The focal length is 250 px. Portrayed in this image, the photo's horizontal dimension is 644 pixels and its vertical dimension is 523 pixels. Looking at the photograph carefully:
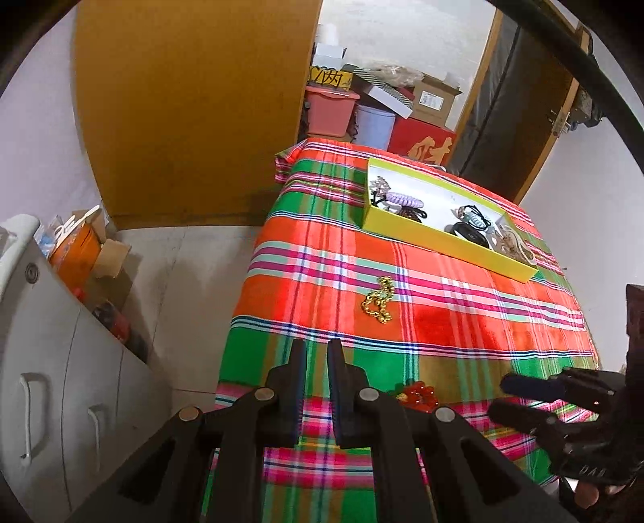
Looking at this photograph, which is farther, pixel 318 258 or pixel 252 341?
pixel 318 258

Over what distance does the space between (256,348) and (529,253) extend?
389mm

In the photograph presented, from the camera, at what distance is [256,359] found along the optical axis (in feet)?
0.543

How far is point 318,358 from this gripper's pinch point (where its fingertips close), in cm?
4.9

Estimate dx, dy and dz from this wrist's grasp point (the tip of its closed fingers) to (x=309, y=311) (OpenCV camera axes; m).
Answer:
(-0.007, -0.010, 0.067)

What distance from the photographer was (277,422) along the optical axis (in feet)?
0.232

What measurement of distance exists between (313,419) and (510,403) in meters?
0.134

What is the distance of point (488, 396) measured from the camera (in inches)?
6.67

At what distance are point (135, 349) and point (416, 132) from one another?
142.4cm

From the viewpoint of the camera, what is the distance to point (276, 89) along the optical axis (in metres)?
0.537

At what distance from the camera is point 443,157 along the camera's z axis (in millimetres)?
1131

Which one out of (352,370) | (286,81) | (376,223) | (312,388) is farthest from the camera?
(286,81)

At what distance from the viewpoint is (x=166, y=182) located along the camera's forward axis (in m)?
0.716

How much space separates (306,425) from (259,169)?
0.796 meters

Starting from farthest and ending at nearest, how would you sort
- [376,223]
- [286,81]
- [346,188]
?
1. [286,81]
2. [346,188]
3. [376,223]

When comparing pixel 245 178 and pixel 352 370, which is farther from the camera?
pixel 245 178

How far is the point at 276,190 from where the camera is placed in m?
0.839

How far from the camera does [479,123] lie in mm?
1273

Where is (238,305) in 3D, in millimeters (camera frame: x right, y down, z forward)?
(-66, 20, 195)

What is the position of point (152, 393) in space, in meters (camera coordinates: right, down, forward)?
(-0.370, 0.251, 0.416)

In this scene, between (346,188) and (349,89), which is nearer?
(346,188)

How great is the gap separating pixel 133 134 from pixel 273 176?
534 millimetres

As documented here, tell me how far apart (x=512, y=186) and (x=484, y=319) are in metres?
2.070

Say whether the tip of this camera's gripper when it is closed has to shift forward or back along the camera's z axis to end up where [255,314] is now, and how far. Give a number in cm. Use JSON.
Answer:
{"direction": "forward", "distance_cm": 5.7}

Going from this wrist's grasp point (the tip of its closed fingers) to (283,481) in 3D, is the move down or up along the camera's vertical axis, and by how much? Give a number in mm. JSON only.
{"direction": "down", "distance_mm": 91}

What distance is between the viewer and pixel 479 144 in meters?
1.422

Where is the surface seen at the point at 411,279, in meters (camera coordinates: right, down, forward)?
(0.094, -0.001, 0.241)
